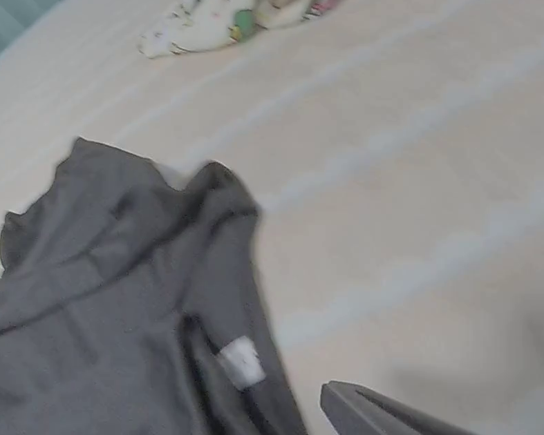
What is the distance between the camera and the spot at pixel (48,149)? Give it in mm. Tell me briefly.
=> 376 mm.
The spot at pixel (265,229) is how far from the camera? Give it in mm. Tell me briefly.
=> Roughly 215 mm from the viewpoint.
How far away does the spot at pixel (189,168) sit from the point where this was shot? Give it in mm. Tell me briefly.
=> Somewhere near 263 mm.
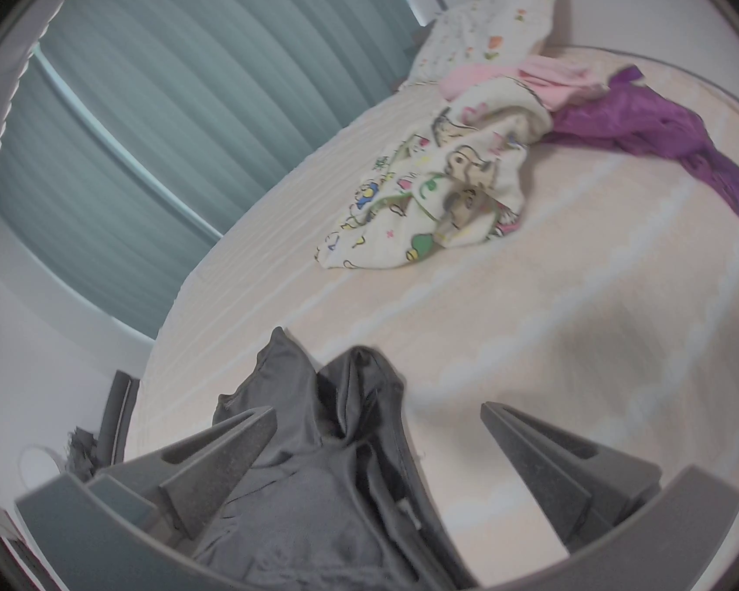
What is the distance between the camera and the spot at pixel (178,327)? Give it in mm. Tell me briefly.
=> 658 mm.
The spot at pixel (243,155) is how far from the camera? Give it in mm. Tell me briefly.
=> Roughly 1085 mm from the viewpoint.
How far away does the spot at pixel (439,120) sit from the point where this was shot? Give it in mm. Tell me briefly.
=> Somewhere near 145 mm.
